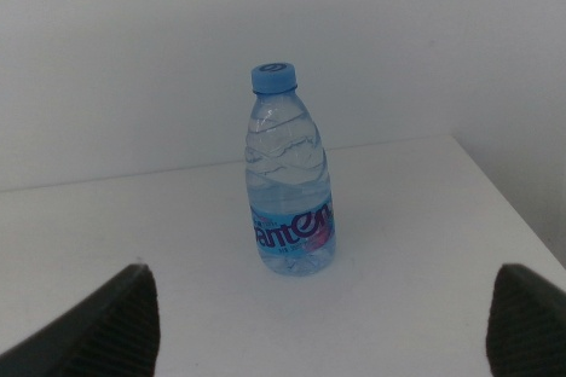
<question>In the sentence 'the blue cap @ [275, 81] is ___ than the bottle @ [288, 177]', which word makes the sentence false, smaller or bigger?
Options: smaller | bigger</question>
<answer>bigger</answer>
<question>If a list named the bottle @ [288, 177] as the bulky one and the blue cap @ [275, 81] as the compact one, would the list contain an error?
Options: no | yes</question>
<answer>no</answer>
